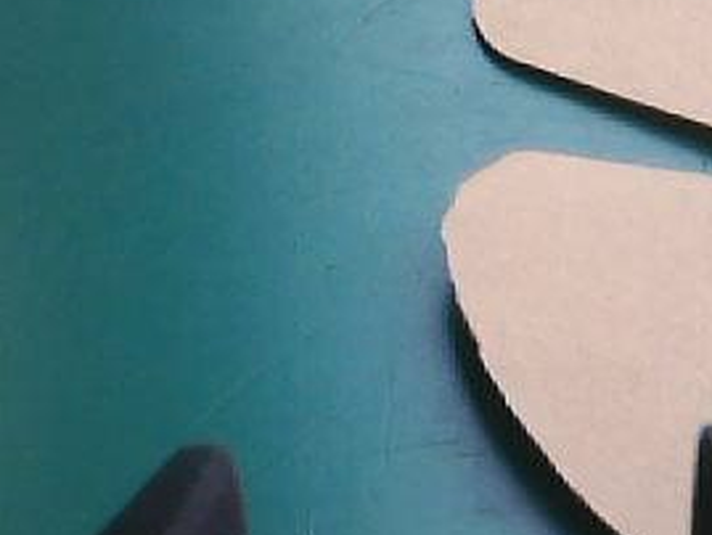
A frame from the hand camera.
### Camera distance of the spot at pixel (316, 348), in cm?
27.7cm

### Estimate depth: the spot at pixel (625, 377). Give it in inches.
10.5in

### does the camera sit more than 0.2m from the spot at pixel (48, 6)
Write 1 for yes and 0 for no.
1

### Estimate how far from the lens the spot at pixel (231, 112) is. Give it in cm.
30.9cm

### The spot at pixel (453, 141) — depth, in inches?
11.8in

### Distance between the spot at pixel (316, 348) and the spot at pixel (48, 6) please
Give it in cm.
11.9cm

